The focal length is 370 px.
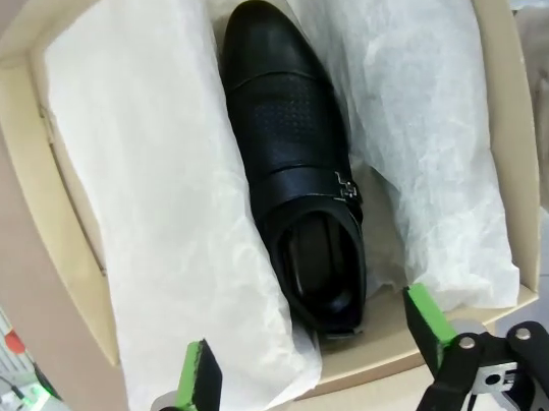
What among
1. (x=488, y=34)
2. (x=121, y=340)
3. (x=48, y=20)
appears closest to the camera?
(x=488, y=34)

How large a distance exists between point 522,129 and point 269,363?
0.24 m

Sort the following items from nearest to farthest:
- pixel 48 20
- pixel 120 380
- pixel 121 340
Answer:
pixel 48 20 < pixel 121 340 < pixel 120 380

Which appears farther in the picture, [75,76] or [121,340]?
[121,340]

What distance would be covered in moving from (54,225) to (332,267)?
0.26 m

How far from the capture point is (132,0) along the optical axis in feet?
0.64

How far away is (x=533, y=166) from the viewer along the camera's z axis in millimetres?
210

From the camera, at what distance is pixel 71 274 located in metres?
0.33

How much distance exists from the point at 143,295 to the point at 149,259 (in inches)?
1.39

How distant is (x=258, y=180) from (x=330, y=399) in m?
0.30

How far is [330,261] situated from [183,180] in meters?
0.11

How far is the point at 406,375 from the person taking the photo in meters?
0.41

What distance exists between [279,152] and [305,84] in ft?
0.17

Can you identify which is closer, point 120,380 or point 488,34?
point 488,34

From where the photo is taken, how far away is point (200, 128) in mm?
206

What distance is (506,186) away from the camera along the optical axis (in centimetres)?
25.2

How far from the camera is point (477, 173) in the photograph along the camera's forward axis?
23.3 cm

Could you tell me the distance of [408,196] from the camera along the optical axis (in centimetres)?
23.5

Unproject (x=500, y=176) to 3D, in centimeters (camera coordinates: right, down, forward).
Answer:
(18.1, -2.3, 25.9)

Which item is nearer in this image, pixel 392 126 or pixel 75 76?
pixel 392 126

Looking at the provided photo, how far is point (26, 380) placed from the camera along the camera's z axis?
51.7 cm

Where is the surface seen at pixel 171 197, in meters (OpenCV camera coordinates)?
(-0.068, -0.005, 0.240)

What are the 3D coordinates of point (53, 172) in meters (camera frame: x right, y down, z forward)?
(-0.208, -0.030, 0.306)
